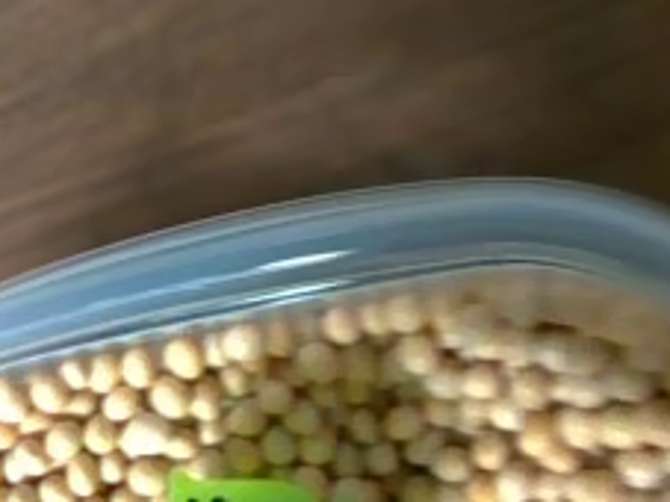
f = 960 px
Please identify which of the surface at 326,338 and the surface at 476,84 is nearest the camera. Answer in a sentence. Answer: It looks like the surface at 326,338 is nearer.
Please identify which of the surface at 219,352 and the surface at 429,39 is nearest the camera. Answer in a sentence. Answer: It looks like the surface at 219,352 is nearer.
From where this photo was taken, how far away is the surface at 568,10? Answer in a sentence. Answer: That's 18.6 centimeters.
